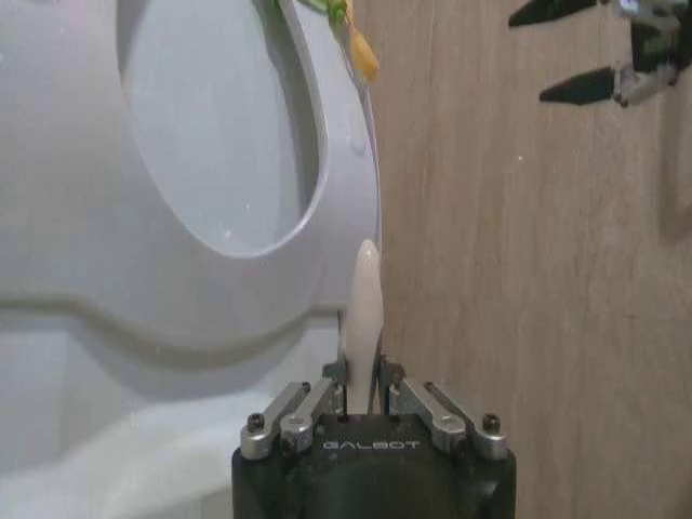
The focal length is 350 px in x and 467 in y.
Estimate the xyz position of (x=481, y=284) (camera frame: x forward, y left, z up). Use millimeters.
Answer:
(675, -253, -28)

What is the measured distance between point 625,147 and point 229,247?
1.945 ft

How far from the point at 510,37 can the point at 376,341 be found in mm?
694

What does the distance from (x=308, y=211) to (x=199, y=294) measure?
0.127m

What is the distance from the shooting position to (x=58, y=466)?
0.773 ft

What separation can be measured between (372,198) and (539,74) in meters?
0.430

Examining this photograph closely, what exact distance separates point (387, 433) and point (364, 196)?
1.046ft

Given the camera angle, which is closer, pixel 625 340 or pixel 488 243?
pixel 625 340

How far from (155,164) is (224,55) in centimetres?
14.0

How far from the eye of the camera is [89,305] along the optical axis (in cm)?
24.8

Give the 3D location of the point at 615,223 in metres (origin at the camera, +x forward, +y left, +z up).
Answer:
(0.538, -0.412, 0.049)

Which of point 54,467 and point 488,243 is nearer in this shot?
point 54,467

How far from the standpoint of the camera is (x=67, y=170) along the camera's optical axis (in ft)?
0.773

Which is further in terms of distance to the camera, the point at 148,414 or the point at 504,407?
the point at 504,407

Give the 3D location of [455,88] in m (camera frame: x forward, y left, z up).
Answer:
(0.753, -0.227, 0.288)

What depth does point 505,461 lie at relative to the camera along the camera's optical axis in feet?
0.373

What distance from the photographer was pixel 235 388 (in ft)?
1.151

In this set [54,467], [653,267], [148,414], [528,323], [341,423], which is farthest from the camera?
[528,323]

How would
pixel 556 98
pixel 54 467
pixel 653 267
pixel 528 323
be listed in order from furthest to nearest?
pixel 528 323
pixel 653 267
pixel 556 98
pixel 54 467

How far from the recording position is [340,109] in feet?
1.403

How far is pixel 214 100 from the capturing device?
38.9 centimetres

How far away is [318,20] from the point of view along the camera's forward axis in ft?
1.506

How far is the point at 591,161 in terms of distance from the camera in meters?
0.568
